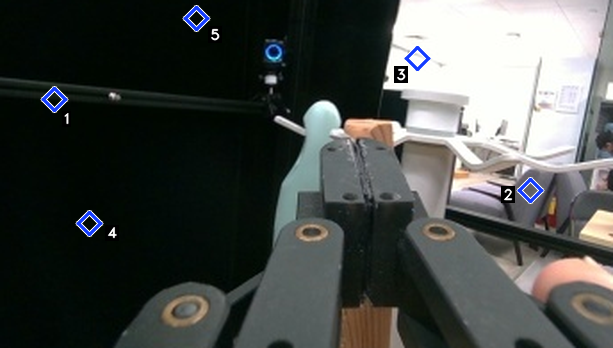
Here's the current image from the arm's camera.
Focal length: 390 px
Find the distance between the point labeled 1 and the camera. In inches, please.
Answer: 35.6
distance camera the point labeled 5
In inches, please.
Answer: 45.2
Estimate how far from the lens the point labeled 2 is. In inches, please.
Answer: 115.6
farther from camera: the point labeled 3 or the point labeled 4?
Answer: point labeled 3
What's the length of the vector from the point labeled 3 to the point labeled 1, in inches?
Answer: 177.7
